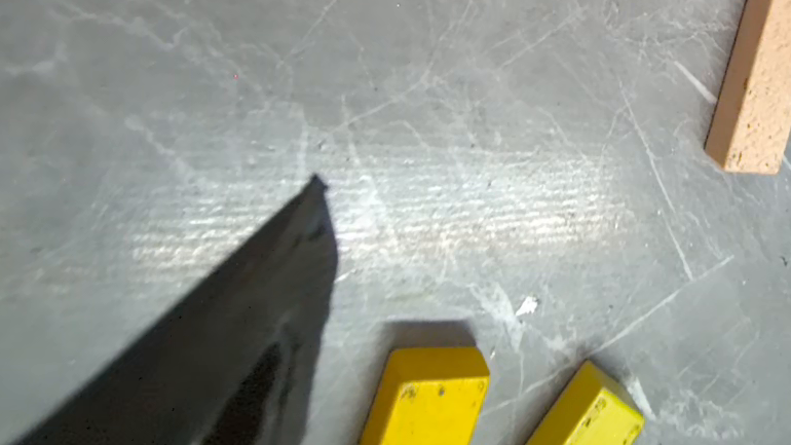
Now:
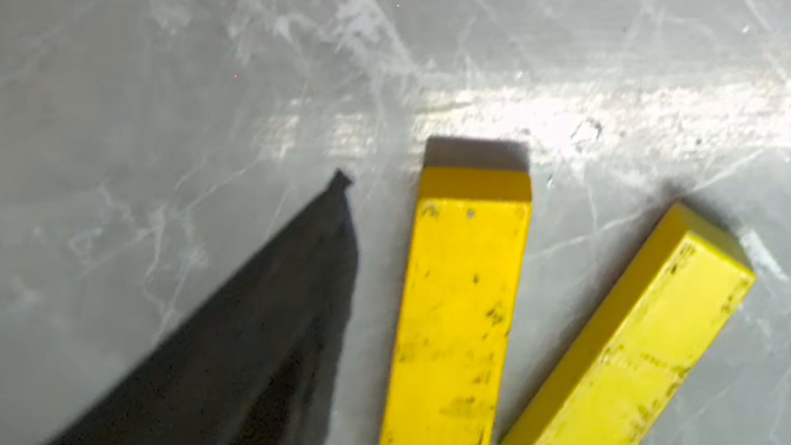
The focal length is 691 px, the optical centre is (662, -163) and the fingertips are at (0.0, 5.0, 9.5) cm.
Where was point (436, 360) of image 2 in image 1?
out of view
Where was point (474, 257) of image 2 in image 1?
[436, 431]
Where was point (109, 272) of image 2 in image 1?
out of view
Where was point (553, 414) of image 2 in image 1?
out of view
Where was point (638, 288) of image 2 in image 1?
[558, 442]
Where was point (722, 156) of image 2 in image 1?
[625, 317]
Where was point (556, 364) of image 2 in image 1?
out of view
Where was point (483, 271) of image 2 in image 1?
out of view
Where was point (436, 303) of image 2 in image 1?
out of view
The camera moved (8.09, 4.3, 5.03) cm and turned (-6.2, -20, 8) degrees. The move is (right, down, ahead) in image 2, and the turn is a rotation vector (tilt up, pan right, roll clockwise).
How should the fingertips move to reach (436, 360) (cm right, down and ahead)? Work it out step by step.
Match in image 1: out of view, so can't triangulate
Depth ≈ 18.6 cm
Right of the camera ≈ -6.1 cm
Down from the camera ≈ 13.2 cm
Offset = (right, down, depth) − fingertips = (-6.1, 13.2, 18.6) − (0.0, 5.0, 9.5) = (-6.1, 8.2, 9.1) cm
Would closing now pinch that exact spot? no
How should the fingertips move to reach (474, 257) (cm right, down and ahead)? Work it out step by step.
Match in image 1: (436, 431)
Lens distortion: small
Corrected for the turn = (436, 431) rotated by (6.2, 20, -8) degrees = (762, 304)
Parallax in x = 762 − 474 = 288 px
Pixels from centre = 762 − 662 = 100 px
Depth = (focal length × move right − pixels from centre × move ahead) ÷ parallax = (691 × 8.09 − 100 × 5.03) ÷ 288 = (5590.19 − 503) ÷ 288 = 5087.19 ÷ 288 = 17.7 cm
Right of the camera ≈ -4.8 cm
Down from the camera ≈ 10.1 cm
Offset = (right, down, depth) − fingertips = (-4.8, 10.1, 17.7) − (0.0, 5.0, 9.5) = (-4.8, 5.1, 8.2) cm
Would closing now pinch that exact spot? no
